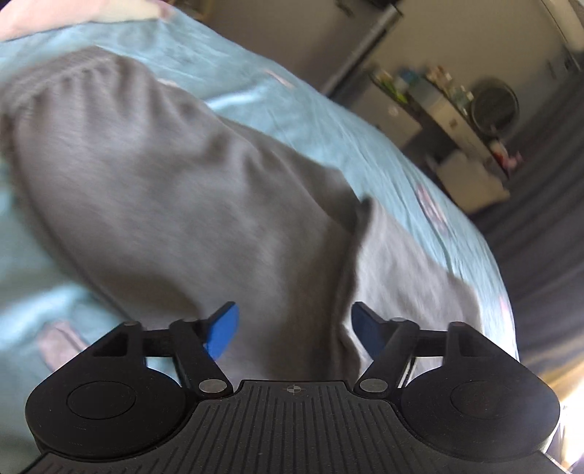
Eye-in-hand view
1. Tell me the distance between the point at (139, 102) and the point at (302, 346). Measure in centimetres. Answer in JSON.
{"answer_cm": 24.7}
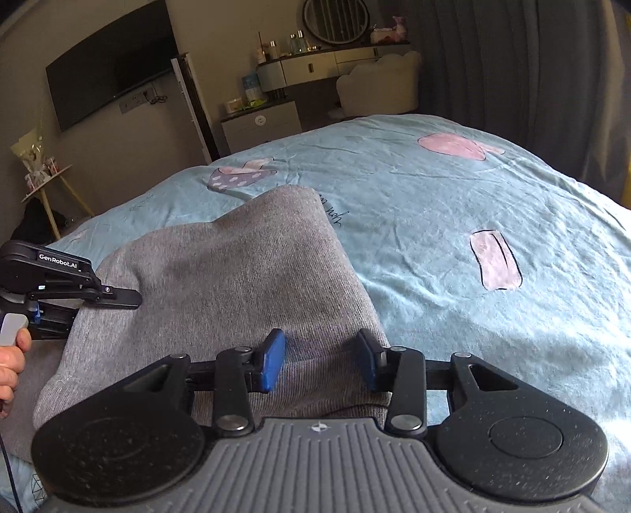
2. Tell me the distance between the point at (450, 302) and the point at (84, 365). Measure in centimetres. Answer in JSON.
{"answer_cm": 25.5}
